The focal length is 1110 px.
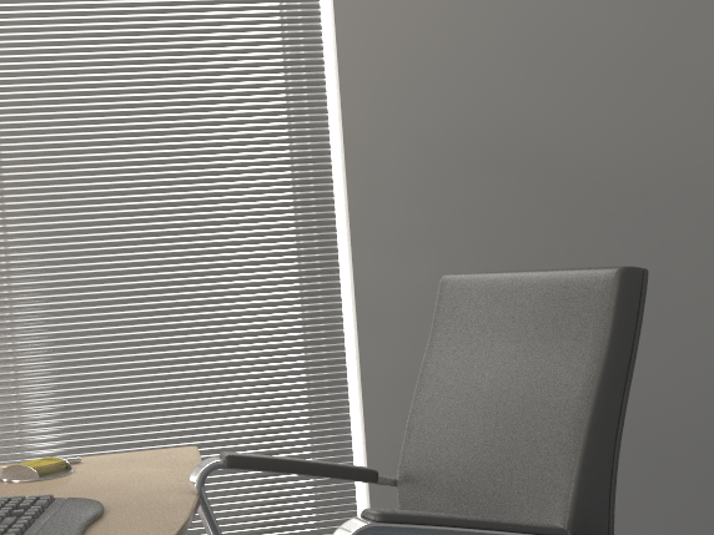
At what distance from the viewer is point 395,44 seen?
3.14 meters

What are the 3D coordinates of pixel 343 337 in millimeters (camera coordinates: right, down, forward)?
(-38, 201, 3175)

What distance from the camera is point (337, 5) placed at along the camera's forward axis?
311cm

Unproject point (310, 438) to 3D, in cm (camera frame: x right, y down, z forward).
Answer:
(-13, 49, 315)

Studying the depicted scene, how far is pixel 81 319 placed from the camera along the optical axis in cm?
302

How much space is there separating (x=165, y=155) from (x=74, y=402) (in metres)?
0.73

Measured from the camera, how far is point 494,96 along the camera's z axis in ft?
10.5

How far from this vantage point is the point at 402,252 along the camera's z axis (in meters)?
3.14

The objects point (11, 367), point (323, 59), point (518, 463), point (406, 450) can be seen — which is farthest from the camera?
point (323, 59)

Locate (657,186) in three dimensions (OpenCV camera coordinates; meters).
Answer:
(0.89, -0.24, 3.30)

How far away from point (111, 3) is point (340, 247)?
94 cm

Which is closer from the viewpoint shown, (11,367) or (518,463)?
(518,463)

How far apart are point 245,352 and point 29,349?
0.59 m

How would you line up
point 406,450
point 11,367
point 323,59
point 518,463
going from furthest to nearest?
1. point 323,59
2. point 11,367
3. point 406,450
4. point 518,463

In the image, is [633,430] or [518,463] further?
[633,430]

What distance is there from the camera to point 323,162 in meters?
3.17

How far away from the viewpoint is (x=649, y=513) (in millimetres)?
3287

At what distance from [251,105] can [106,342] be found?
0.78 meters

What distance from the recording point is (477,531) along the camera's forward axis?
4.34ft

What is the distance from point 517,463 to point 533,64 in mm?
1892

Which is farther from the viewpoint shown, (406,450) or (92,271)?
(92,271)

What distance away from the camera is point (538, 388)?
1578mm

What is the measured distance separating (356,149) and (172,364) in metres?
0.79
